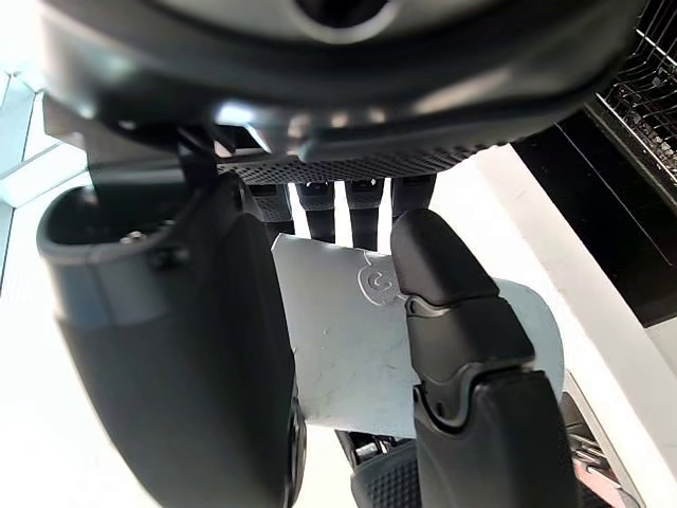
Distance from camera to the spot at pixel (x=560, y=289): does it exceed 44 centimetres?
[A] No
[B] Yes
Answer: [A] No
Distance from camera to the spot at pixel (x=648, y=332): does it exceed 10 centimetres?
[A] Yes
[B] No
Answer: [A] Yes
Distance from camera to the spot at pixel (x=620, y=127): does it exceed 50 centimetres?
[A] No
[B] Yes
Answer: [A] No
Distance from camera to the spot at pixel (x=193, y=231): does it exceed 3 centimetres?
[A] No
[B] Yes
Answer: [B] Yes
